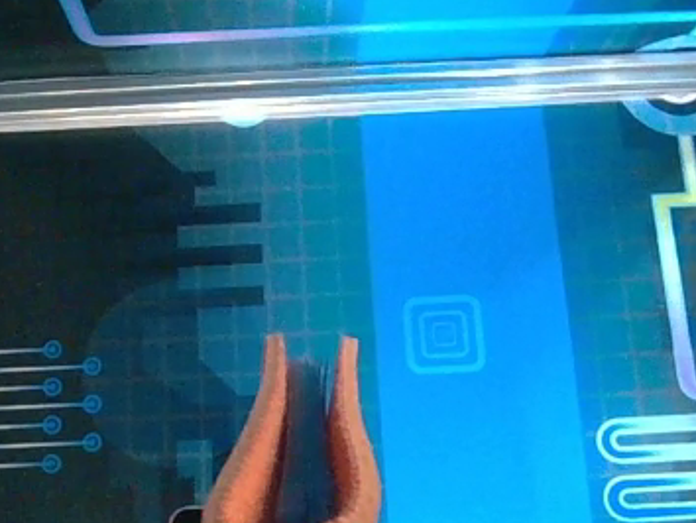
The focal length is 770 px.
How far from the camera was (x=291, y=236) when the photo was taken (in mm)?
780

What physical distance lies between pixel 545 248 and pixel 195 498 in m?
0.425

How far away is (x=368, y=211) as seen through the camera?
791 mm

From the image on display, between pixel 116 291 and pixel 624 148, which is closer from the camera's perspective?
pixel 116 291

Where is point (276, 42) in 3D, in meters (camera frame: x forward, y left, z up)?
(0.747, 0.070, 0.210)

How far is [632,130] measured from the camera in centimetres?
83.1

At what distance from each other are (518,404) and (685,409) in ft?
0.531

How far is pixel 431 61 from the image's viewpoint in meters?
0.803

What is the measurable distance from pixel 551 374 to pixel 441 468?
0.469 ft

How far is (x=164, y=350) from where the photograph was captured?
0.741 metres

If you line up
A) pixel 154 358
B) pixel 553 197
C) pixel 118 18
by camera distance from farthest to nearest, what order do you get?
pixel 553 197 → pixel 154 358 → pixel 118 18

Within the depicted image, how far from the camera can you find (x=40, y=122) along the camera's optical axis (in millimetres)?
778

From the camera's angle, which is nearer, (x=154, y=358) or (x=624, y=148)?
(x=154, y=358)

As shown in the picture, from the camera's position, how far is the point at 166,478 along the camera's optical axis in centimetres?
70.9

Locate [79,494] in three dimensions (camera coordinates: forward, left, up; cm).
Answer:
(69.9, 25.6, -22.2)

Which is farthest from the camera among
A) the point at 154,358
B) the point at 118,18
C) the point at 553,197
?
the point at 553,197

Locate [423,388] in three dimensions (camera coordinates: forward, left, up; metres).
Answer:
(0.748, -0.073, -0.124)

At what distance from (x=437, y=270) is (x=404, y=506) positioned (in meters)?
0.233

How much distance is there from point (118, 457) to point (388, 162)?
401 mm

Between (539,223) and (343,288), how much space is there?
0.211m

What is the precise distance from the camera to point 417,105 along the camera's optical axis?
81.6 centimetres

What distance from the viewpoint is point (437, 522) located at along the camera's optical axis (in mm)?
715
